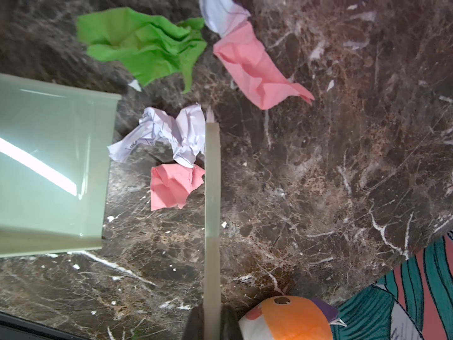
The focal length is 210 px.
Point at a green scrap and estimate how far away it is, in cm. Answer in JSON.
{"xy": [158, 48], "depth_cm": 13.6}
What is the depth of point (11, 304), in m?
0.22
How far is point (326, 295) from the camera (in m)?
0.36
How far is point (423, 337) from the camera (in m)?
0.36
